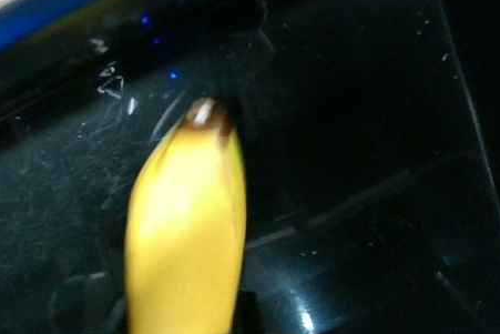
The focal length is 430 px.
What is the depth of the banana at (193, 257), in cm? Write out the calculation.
Physical size ~ 3.5 cm
Opposite edges: (125, 257), (242, 257)
Size in pixels = 242 - 125 = 117 px
Distance = focal length * physical size / size in pixels = 430 * 3.5 / 117 = 12.9 cm
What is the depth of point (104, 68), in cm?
14.6
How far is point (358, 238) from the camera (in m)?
0.175
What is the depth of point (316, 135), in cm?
16.0
